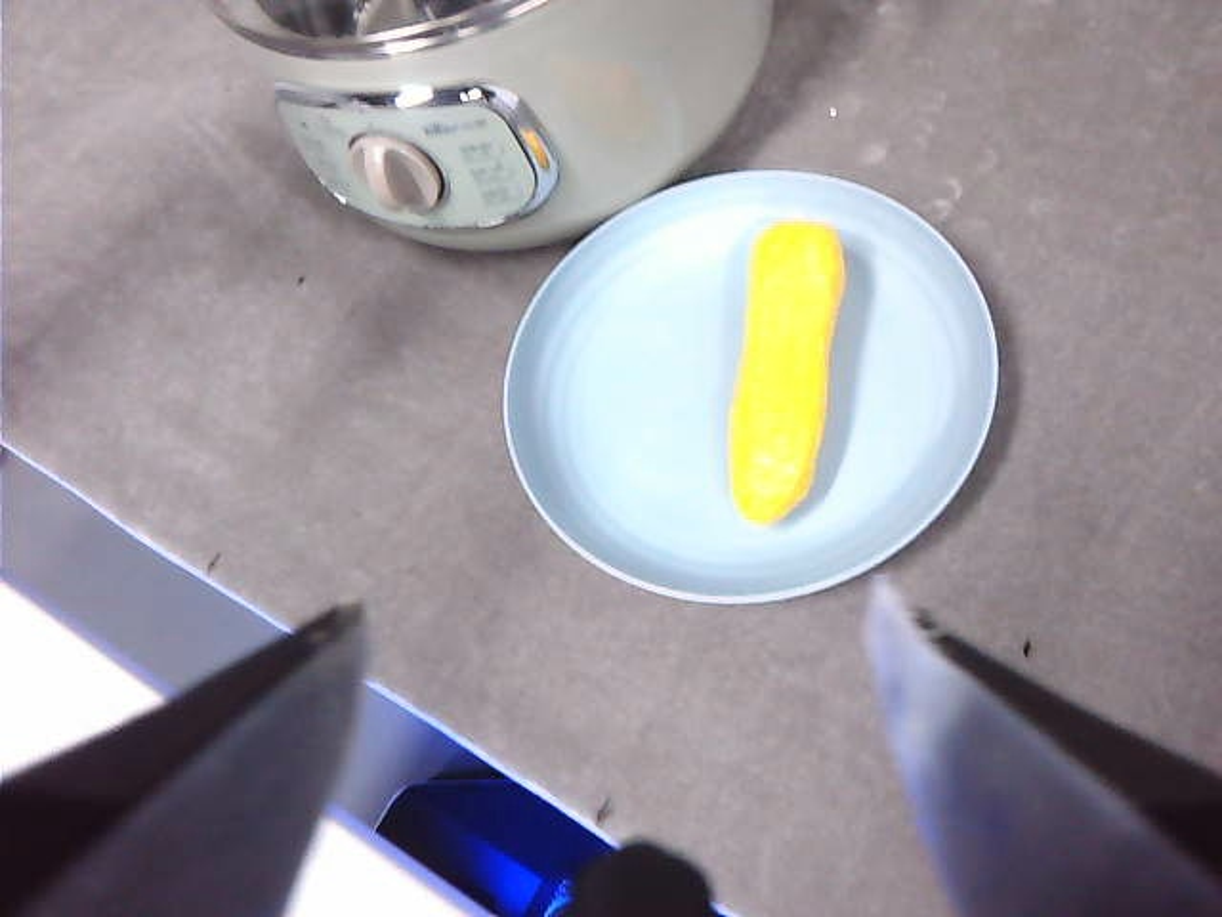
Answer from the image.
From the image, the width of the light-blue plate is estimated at 201 mm.
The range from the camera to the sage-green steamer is 354 mm.
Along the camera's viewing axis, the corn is 333 mm out.
